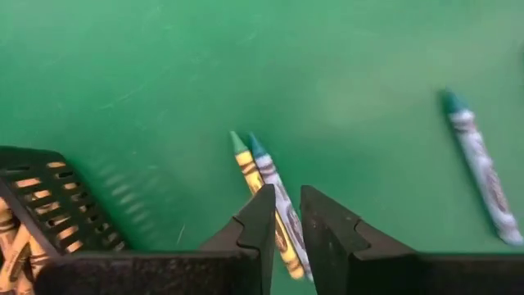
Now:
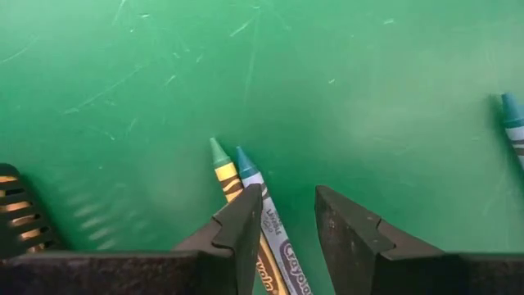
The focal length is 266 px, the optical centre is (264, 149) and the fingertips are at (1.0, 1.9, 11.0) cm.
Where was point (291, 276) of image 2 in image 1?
[295, 232]
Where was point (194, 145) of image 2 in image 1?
[214, 134]
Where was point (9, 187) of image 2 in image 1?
[61, 171]
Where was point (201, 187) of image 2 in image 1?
[221, 167]
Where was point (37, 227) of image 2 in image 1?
[84, 203]
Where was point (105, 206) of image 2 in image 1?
[139, 185]
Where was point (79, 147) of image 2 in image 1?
[115, 136]
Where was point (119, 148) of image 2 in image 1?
[149, 137]
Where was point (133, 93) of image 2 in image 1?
[161, 91]
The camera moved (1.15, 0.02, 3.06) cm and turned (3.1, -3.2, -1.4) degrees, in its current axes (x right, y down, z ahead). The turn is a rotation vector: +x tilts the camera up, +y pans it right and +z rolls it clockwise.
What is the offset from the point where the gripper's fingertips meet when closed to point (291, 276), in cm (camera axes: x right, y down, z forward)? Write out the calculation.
Match in image 1: (295, 232)
Lens distortion: small
Without the rotation = (295, 232) rotated by (-3.1, 3.2, 1.4) degrees = (309, 250)
Shift in y = 250 - 276 = -26 px
Pixels from centre = 250 - 149 = 101 px
Depth = (focal length × move down - pixels from centre × move ahead) / shift = (266 × 0.02 - 101 × 3.06) / (-26) = (5.32 - 309.06) / (-26) = -303.74 / (-26) = 11.7 cm
Right of the camera = (x - centre x) × depth / focal length = (291 - 264) × 11.7 / 266 = 1.2 cm
Down from the camera = (y - centre y) × depth / focal length = (276 - 149) × 11.7 / 266 = 5.6 cm
From the fingertips = (right, down, depth) - fingertips = (1.2, 5.6, 11.7) - (1.0, 1.9, 11.0) = (0.2, 3.7, 0.7) cm
Would the fingertips close on that exact spot? no
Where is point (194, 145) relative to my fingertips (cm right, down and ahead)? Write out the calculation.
Match in image 1: (214, 134)
Lens distortion: small
Without the rotation = (214, 134) rotated by (-3.1, 3.2, 1.4) degrees = (230, 147)
Shift in x = 230 - 194 = 36 px
Pixels from centre = 230 - 264 = -34 px
Depth = (focal length × move right - pixels from centre × move ahead) / shift = (266 × 1.15 - (-34) × 3.06) / 36 = (305.9 - (-104.04)) / 36 = 409.94 / 36 = 11.4 cm
Right of the camera = (x - centre x) × depth / focal length = (194 - 264) × 11.4 / 266 = -3.0 cm
Down from the camera = (y - centre y) × depth / focal length = (145 - 149) × 11.4 / 266 = -0.2 cm
From the fingertips = (right, down, depth) - fingertips = (-3.0, -0.2, 11.4) - (1.0, 1.9, 11.0) = (-4.0, -2.1, 0.4) cm
Would the fingertips close on that exact spot? no
